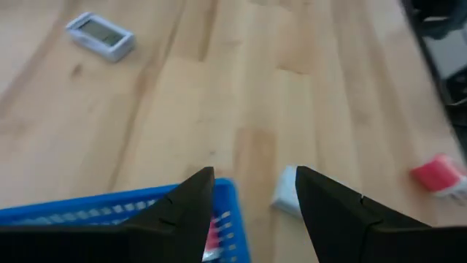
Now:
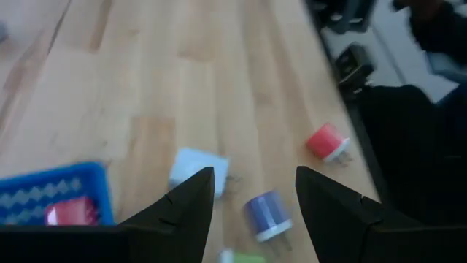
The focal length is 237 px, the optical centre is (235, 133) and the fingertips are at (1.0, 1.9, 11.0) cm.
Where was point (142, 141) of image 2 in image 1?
[246, 154]
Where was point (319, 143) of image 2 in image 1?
[430, 175]
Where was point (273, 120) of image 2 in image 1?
[372, 142]
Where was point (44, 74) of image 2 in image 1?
[162, 82]
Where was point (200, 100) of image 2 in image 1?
[298, 115]
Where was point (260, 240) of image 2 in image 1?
out of view
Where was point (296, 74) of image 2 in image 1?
[396, 91]
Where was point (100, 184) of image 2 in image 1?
[232, 199]
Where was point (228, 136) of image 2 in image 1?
[326, 155]
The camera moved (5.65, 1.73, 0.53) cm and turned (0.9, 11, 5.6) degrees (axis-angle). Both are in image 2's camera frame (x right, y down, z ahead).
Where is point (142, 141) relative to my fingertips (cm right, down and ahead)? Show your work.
Match in image 1: (246, 154)
Lens distortion: small
With the camera's turn undone = (246, 154) rotated by (-0.9, -11, -5.6) degrees = (203, 159)
Shift in x = 203 - 142 = 61 px
Pixels from centre = 203 - 235 = -32 px
Depth = (focal length · move right - pixels from centre · move ahead) / shift = (237 · 5.65 - (-32) · 0.53) / 61 = (1339.05 - (-16.96)) / 61 = 1356.01 / 61 = 22.2 cm
Right of the camera = (x - centre x) · depth / focal length = (142 - 235) · 22.2 / 237 = -8.7 cm
Down from the camera = (y - centre y) · depth / focal length = (141 - 133) · 22.2 / 237 = 0.7 cm
From the fingertips = (right, down, depth) - fingertips = (-8.7, 0.7, 22.2) - (1.0, 1.9, 11.0) = (-9.7, -1.2, 11.2) cm
Is that point where the fingertips would close? no
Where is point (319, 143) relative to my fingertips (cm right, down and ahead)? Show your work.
Match in image 1: (430, 175)
Lens distortion: small
With the camera's turn undone = (430, 175) rotated by (-0.9, -11, -5.6) degrees = (367, 159)
Shift in x = 367 - 319 = 48 px
Pixels from centre = 367 - 235 = 132 px
Depth = (focal length · move right - pixels from centre · move ahead) / shift = (237 · 5.65 - 132 · 0.53) / 48 = (1339.05 - 69.96) / 48 = 1269.09 / 48 = 26.4 cm
Right of the camera = (x - centre x) · depth / focal length = (319 - 235) · 26.4 / 237 = 9.4 cm
Down from the camera = (y - centre y) · depth / focal length = (143 - 133) · 26.4 / 237 = 1.1 cm
From the fingertips = (right, down, depth) - fingertips = (9.4, 1.1, 26.4) - (1.0, 1.9, 11.0) = (8.4, -0.8, 15.4) cm
Is that point where the fingertips would close? no
